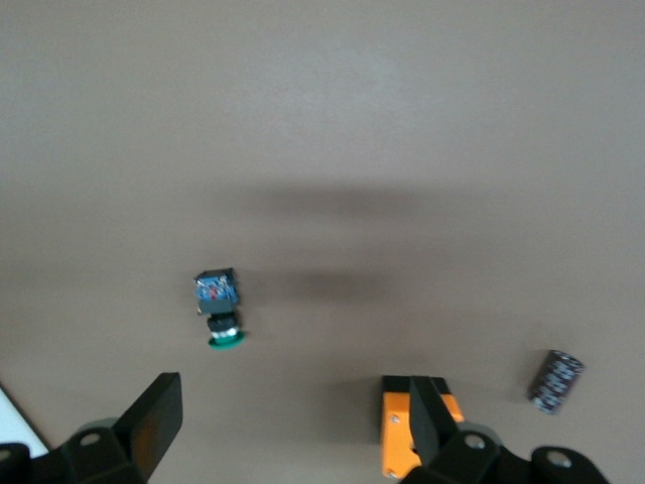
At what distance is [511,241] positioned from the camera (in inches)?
15.30

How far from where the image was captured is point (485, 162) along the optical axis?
37.1cm

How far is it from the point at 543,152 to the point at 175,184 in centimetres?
35.8

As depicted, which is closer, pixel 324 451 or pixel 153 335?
pixel 153 335

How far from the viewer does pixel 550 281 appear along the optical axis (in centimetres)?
39.7

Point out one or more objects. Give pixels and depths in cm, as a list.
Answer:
- small dark cylinder (556, 381): 40.1 cm

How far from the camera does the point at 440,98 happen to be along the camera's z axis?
35.8 centimetres

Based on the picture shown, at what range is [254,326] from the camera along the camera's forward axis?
42.5 centimetres

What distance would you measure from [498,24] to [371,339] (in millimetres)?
324

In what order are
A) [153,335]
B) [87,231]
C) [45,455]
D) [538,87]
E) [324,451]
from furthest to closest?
1. [324,451]
2. [153,335]
3. [87,231]
4. [538,87]
5. [45,455]

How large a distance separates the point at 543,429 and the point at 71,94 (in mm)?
613

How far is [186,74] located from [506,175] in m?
0.318

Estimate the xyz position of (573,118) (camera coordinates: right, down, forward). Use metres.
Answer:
(0.230, -0.116, 0.357)

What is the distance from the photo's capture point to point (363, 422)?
1.471 ft

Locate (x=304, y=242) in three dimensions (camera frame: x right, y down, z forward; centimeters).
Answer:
(-2.1, -0.1, 39.9)

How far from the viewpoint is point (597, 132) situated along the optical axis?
1.180 ft

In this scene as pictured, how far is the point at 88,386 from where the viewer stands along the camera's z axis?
45.4 centimetres

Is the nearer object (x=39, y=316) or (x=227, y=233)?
(x=227, y=233)
